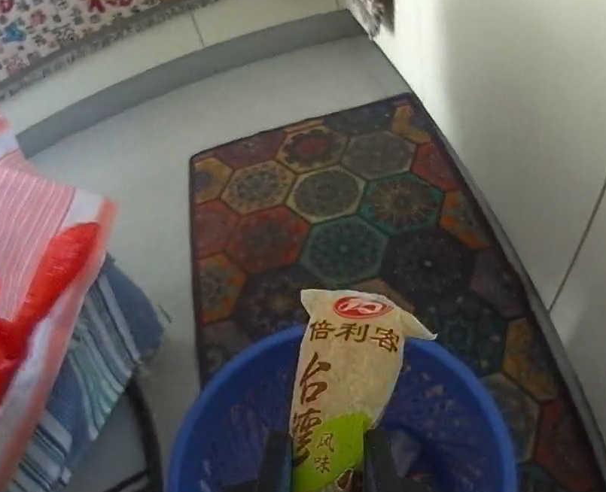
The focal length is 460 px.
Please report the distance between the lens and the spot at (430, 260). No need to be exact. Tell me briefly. Looks like 663 mm.
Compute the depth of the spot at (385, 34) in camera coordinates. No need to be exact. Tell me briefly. The spot at (385, 34) sits about 790 mm away.
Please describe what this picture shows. A gripper holds a snack packet with Chinese lettering above a blue basket, with a hexagon-patterned mat on the floor behind it and striped fabric and a red item to the left.
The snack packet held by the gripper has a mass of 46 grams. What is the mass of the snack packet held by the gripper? 46 grams.
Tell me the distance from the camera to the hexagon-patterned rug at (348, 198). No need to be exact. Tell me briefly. The camera is 765 mm from the hexagon-patterned rug at (348, 198).
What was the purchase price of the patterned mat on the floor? The price of the mat cannot be determined from the photo.
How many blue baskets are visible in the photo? There is one blue basket.
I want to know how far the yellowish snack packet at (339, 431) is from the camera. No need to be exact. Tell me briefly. Around 102 mm.
